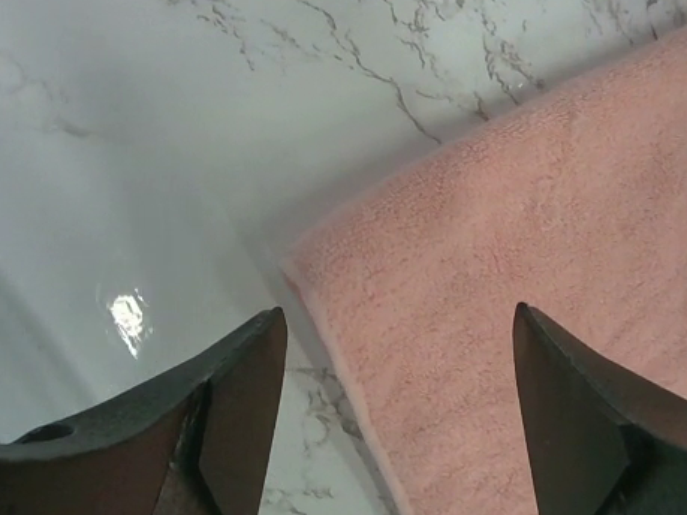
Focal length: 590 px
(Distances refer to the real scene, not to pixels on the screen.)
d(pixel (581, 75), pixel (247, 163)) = 13.1 cm.
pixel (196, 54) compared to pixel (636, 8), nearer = Pixel (196, 54).
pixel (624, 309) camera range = 23.7 cm.
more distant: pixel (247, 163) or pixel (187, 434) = Pixel (247, 163).
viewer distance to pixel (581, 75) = 21.8 cm.
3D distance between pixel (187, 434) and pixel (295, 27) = 15.5 cm.
